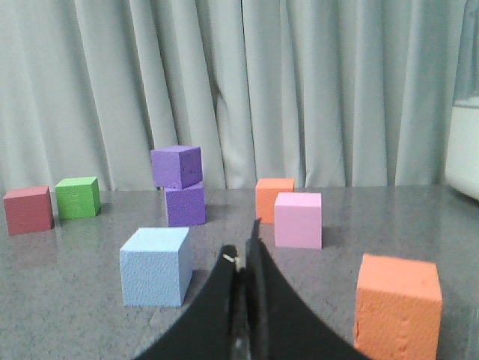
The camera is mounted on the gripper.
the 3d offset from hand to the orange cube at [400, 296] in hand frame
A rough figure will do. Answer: 0.12 m to the right, 0.11 m down and 0.13 m forward.
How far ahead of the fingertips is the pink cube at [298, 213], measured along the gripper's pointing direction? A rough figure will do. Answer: Something like 0.34 m.
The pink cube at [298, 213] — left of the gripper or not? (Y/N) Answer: N
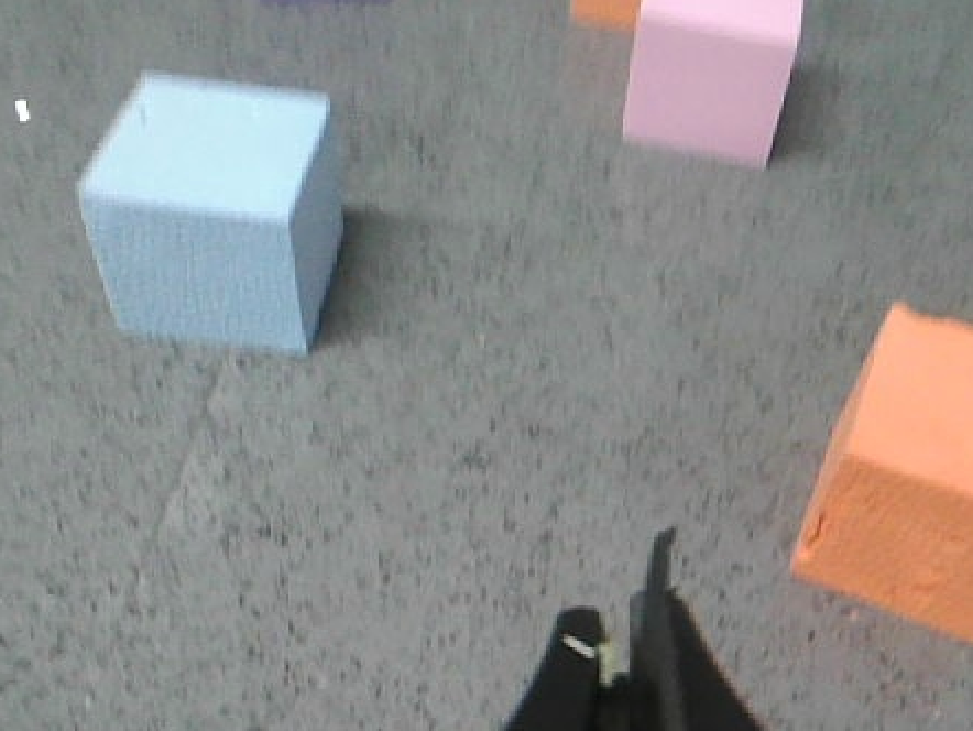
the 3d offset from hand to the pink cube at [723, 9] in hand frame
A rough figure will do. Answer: 0.04 m to the right, 0.06 m up and 0.34 m forward.
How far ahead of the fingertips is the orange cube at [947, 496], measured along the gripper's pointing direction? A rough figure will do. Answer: Something like 0.15 m.
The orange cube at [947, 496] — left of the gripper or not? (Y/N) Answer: N
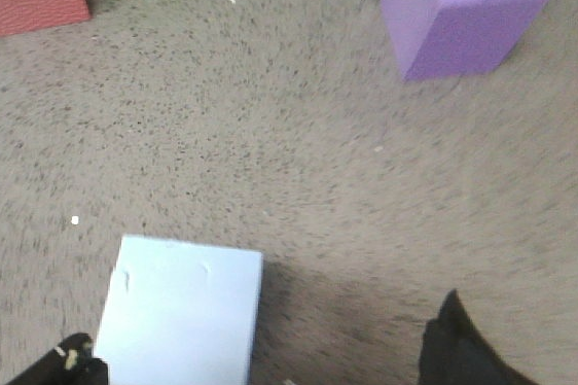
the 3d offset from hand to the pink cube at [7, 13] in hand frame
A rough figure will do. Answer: 0.14 m to the left, 0.08 m up and 0.22 m forward.
